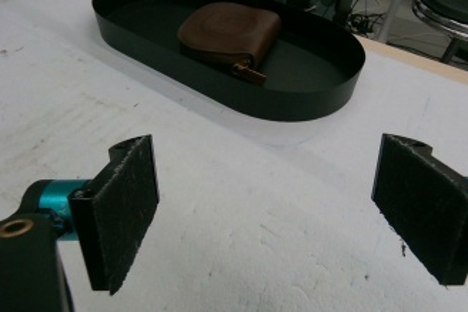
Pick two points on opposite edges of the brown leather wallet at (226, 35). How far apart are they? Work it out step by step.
Real size ≈ 8.5 cm
Edge pixels: (183, 23), (267, 48)
Apparent size = √((267 − 183)² + (48 − 23)²) = 88 px
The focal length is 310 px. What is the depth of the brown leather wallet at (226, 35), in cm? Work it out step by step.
Depth = focal length × real size / apparent size = 310 × 8.5 / 88 = 29.9 cm
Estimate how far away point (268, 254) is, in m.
0.176
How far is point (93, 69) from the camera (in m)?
0.289
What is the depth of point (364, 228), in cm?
19.2
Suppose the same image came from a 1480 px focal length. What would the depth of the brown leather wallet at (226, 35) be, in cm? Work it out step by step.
Depth = focal length × real size / apparent size = 1480 × 8.5 / 88 = 143.0 cm
